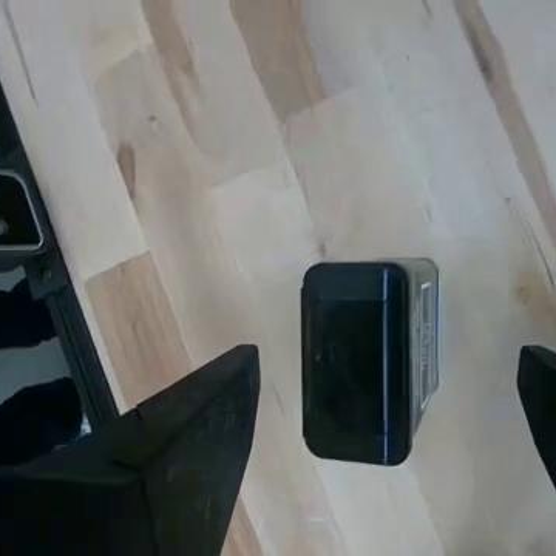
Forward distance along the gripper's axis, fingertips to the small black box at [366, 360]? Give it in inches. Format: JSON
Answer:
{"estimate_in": 1.0}
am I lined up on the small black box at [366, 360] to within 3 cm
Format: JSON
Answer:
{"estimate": true}
